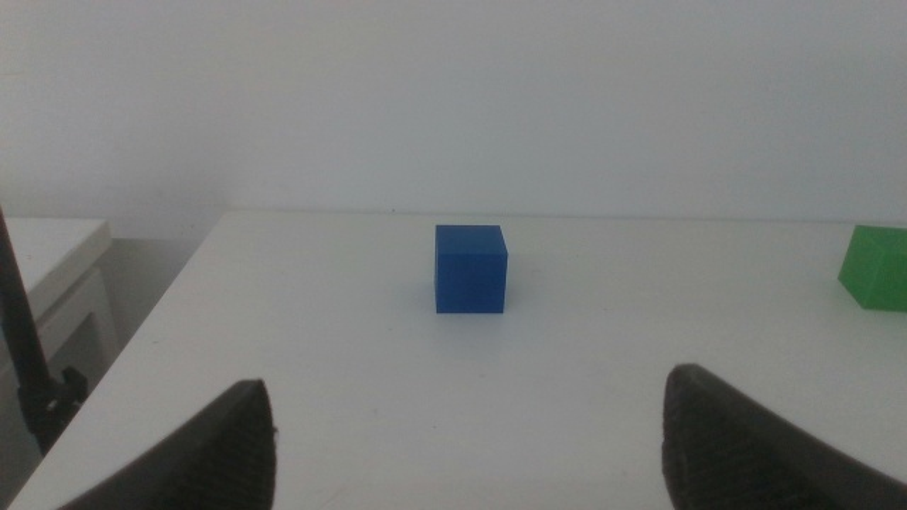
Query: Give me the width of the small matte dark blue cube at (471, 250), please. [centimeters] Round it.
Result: 5 centimetres
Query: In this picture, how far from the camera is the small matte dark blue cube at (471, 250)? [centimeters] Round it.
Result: 47 centimetres
